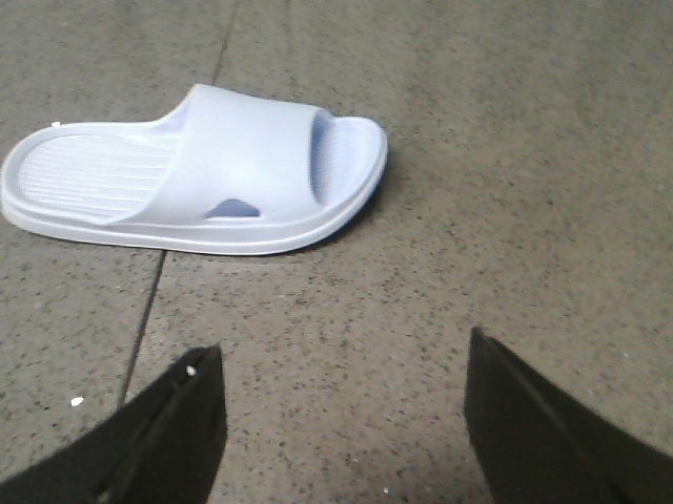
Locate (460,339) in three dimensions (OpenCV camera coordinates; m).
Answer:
(0.067, 0.053, 0.273)

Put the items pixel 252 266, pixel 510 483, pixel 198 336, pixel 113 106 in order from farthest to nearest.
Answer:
pixel 113 106
pixel 252 266
pixel 198 336
pixel 510 483

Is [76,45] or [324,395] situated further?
[76,45]

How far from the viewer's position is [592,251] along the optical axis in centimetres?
30.5

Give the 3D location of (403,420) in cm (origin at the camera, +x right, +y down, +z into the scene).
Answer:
(3.3, 8.6, 24.8)

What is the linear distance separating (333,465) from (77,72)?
14.75 inches

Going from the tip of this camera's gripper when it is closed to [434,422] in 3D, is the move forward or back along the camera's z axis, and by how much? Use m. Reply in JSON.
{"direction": "forward", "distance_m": 0.130}

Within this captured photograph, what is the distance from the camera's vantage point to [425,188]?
0.341m

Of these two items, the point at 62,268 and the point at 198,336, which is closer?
the point at 198,336

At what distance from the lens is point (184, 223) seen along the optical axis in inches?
11.64

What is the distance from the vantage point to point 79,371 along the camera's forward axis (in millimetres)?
268

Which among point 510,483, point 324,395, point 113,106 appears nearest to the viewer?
point 510,483

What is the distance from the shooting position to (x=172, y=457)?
0.086 metres

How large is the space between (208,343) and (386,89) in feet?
0.795

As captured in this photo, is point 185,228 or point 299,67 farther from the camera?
point 299,67

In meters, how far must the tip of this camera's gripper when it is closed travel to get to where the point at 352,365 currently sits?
0.153

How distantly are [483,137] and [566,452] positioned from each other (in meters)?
0.324

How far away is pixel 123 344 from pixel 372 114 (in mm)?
234

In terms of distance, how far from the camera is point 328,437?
0.244 m

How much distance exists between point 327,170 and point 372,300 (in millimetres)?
89

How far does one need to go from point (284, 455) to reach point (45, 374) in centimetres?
13.1

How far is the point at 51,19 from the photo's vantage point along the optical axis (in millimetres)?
488

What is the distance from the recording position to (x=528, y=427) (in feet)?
0.273

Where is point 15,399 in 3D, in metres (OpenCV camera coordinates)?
(-0.158, 0.079, 0.259)

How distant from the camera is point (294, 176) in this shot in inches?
11.75

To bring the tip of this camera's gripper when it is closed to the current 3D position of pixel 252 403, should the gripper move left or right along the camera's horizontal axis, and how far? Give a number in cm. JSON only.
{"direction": "left", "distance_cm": 4.2}

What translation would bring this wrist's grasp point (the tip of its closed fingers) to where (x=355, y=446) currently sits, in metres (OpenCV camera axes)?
(0.008, 0.064, 0.125)
